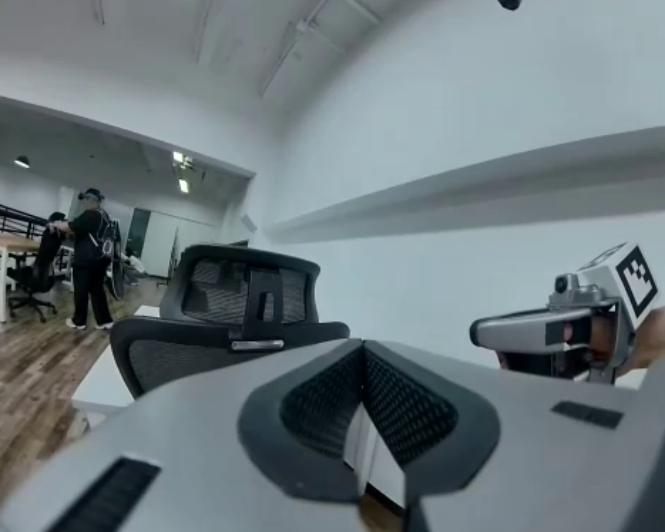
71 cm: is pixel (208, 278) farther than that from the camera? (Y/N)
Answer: N
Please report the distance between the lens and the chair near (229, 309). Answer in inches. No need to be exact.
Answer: Around 16 in.
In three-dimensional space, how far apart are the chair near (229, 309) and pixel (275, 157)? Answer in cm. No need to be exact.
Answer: I get 250 cm.
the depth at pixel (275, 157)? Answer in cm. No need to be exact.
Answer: I'd say 241 cm.
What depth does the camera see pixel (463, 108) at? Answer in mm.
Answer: Roughly 528 mm from the viewpoint.
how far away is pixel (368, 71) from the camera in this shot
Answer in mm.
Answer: It's 1049 mm away.
